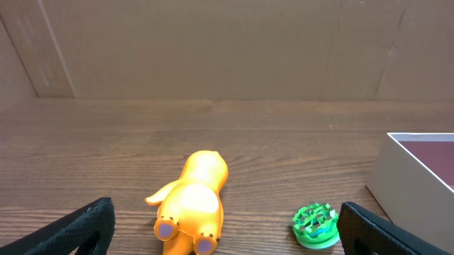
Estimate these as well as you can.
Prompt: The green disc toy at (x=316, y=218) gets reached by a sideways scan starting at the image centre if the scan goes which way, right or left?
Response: right

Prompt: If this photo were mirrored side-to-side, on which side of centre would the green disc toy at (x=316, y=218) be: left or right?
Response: left

